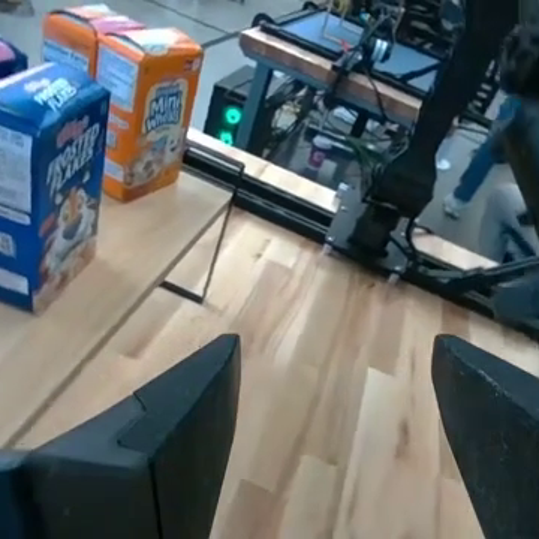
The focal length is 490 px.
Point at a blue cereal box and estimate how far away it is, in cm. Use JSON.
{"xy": [32, 120], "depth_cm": 22.1}
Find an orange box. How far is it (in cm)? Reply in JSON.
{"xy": [75, 24], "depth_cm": 33.6}
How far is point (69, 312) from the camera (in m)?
0.298
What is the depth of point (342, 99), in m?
1.602
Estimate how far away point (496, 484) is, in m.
0.080
